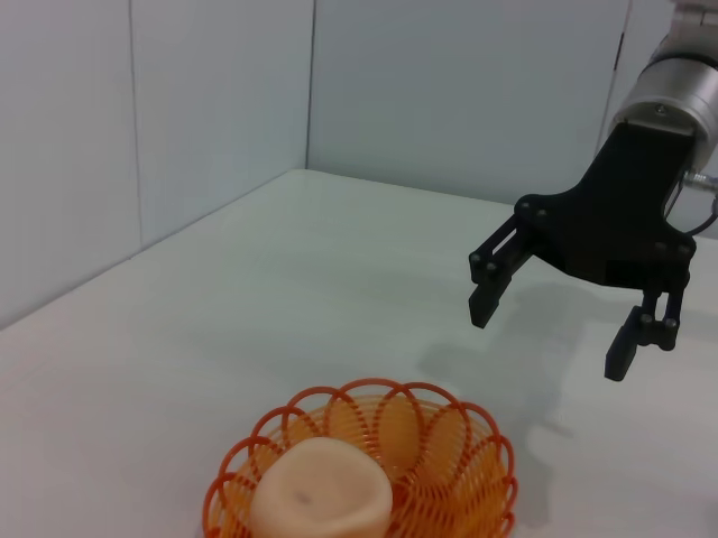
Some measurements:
additional distance the point at x=316, y=138 beyond the pastry at x=321, y=494 (millimeters)	665
the basket at x=471, y=471 distance to camera (millimeters)	371
range to the point at x=397, y=169 (millimeters)	943
estimated depth of the point at x=27, y=39 (millimeters)	479
nearer item, the point at x=56, y=266 vs the point at x=283, y=432	point at x=283, y=432
the point at x=182, y=169 depth from viewpoint (millimeters)	696
the point at x=628, y=65 camera range (millimeters)	804
